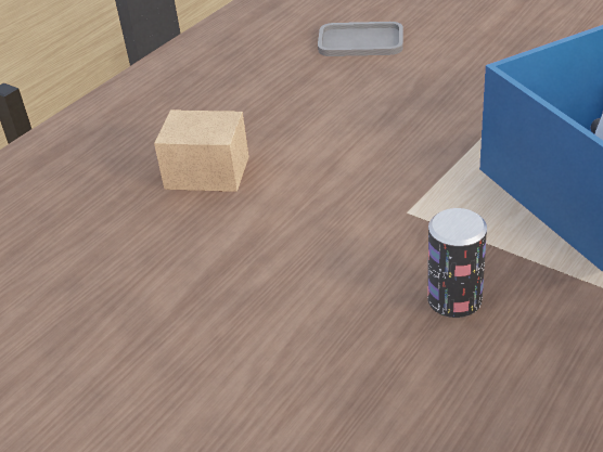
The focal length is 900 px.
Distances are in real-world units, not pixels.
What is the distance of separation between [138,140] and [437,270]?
60.0 centimetres

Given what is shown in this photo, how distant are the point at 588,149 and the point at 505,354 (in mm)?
263

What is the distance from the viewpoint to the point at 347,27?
165.5 centimetres

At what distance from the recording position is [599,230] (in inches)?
42.78

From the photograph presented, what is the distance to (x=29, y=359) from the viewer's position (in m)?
1.077

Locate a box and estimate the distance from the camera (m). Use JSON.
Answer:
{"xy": [202, 150], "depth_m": 1.263}

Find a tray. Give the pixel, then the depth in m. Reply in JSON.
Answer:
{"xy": [360, 39], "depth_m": 1.621}

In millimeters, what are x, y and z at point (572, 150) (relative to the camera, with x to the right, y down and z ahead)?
(328, -92, 1081)

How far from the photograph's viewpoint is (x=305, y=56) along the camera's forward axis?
159.3 cm

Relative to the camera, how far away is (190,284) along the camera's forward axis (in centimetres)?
115.6

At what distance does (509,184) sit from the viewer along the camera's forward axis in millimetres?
1237

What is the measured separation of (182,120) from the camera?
1.307 m

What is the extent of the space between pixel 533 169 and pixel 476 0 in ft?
2.133

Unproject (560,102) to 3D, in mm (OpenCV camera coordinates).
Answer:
(372, -178, 1284)

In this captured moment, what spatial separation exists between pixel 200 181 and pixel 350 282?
0.297 meters

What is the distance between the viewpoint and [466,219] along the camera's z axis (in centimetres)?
102.1

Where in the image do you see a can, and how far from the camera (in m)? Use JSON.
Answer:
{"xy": [456, 262], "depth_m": 1.010}
